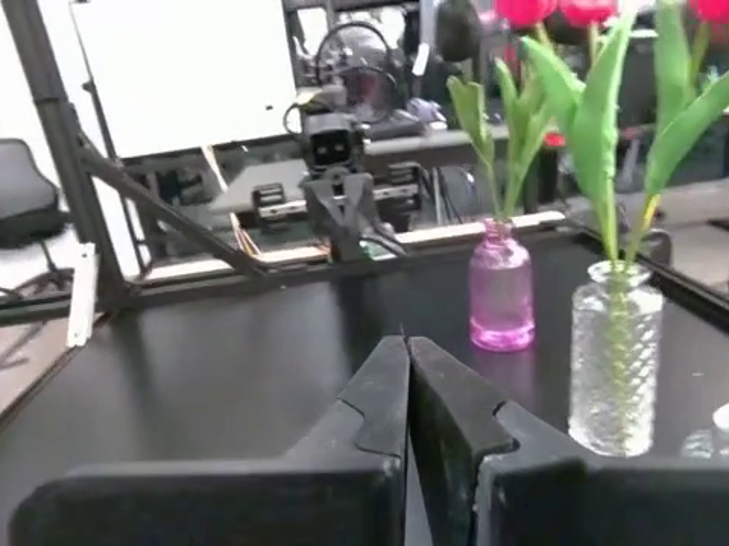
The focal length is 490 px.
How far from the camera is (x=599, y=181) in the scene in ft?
0.924

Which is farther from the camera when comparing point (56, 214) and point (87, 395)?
point (56, 214)

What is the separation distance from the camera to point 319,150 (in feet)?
1.699

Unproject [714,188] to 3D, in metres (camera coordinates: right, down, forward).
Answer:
(2.586, -0.622, 3.593)

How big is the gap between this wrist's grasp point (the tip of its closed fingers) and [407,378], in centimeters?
2.5

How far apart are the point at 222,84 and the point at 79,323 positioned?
2.789 meters

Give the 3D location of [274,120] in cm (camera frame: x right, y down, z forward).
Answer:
(-58.7, -99.4, 321.3)

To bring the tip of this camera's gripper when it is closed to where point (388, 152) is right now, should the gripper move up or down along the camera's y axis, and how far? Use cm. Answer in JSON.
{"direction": "up", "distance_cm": 26.7}

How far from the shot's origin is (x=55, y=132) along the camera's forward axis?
2.101 ft

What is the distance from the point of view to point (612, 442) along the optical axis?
1.112ft

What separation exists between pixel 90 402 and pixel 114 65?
308.4 cm

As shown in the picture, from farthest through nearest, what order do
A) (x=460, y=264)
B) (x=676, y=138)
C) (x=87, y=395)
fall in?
(x=460, y=264) > (x=87, y=395) > (x=676, y=138)

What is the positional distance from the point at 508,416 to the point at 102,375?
57.8 centimetres

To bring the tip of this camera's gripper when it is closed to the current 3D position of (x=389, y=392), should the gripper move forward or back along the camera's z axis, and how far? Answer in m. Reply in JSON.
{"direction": "back", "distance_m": 0.032}

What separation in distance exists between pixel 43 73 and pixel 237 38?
2710 millimetres

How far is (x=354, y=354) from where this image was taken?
52.2 centimetres

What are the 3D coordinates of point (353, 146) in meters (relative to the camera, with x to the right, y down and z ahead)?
(-0.012, -0.135, 0.526)

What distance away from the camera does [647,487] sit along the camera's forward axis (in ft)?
0.116

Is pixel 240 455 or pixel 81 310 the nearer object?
pixel 240 455

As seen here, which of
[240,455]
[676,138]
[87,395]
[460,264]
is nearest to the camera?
[676,138]

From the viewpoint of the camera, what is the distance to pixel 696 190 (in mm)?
3612

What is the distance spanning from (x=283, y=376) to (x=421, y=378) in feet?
1.413

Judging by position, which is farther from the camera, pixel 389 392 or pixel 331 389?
pixel 331 389

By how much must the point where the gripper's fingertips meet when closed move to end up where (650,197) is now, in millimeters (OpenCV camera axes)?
(148, -60, 163)

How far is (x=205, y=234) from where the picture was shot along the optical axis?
72.8 centimetres

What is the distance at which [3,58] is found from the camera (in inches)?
117.53

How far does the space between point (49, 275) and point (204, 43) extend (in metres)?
1.842
